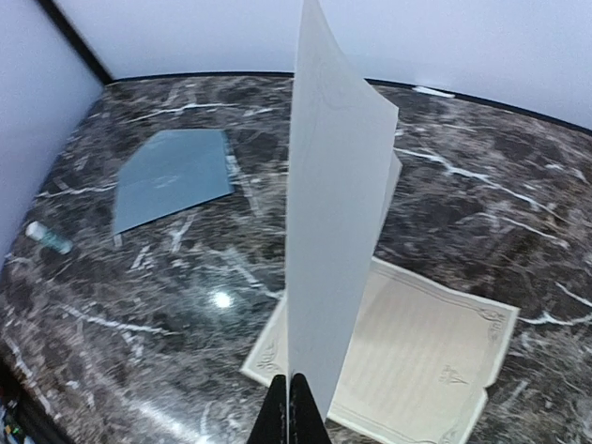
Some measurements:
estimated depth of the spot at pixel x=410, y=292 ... 34 centimeters
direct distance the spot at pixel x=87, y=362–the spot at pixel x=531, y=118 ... 79 centimeters
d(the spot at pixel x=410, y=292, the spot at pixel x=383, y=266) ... 4 centimeters
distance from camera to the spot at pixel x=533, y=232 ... 34 centimeters
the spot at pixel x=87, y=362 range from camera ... 38 centimeters
